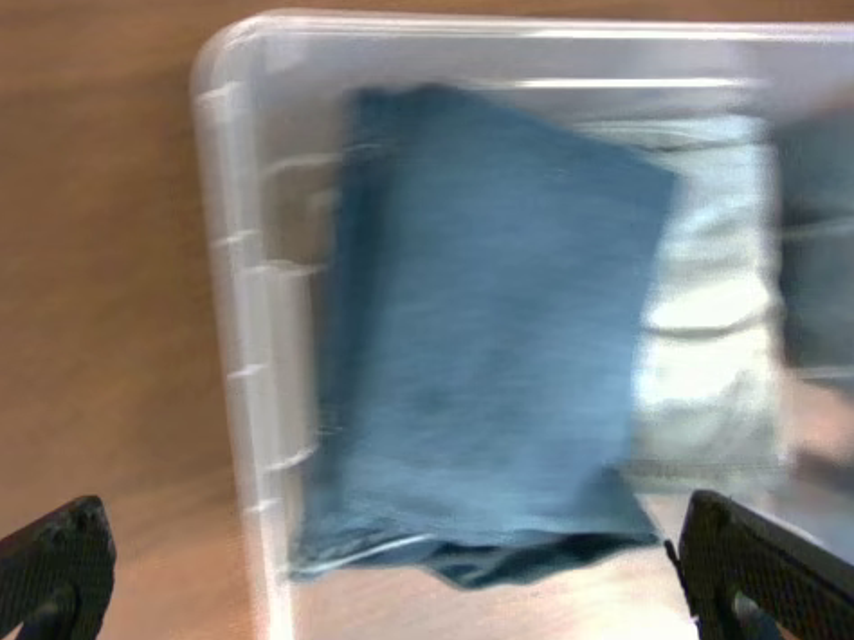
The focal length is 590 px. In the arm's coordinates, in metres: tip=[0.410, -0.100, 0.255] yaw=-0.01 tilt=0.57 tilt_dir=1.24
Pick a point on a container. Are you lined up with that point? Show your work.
Container: pixel (265, 217)
Where the gripper would land: (323, 421)
Gap right in the picture ≈ -0.030 m
Gap up in the picture ≈ 0.109 m
Picture right, in the arm's axes = (cos(yaw), sin(yaw)) = (cos(-0.01), sin(-0.01)) = (1.000, -0.010)
Picture up, in the arm's axes = (-sin(yaw), cos(yaw)) = (0.010, 1.000)
Move = gap right * picture right + gap up * picture up = -0.030 * (1.000, -0.010) + 0.109 * (0.010, 1.000) = (-0.029, 0.109) m
Target = tip + move = (0.410, -0.100) + (-0.029, 0.109) = (0.381, 0.009) m
Distance to move = sqrt((-0.029)^2 + 0.109^2) = 0.113 m
Lined up (within 0.02 m)? 0.113 >= 0.02, so no
